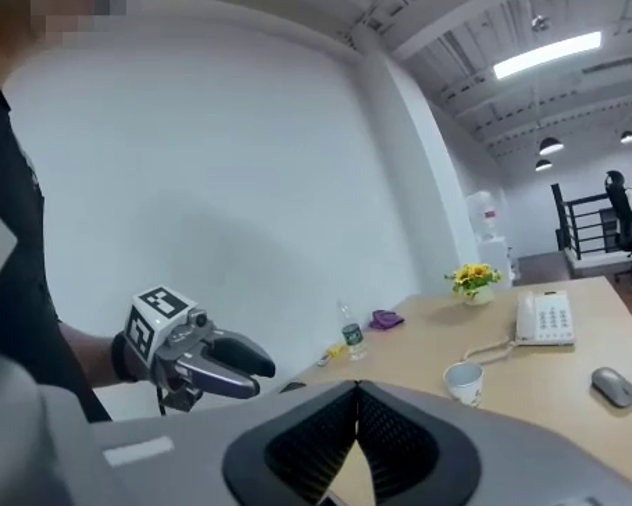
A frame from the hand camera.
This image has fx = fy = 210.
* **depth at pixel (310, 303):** 83.1 centimeters
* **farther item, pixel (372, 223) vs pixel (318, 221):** pixel (372, 223)
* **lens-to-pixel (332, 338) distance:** 84.7 centimeters
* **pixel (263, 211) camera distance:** 81.7 centimeters
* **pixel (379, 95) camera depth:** 136.1 centimeters
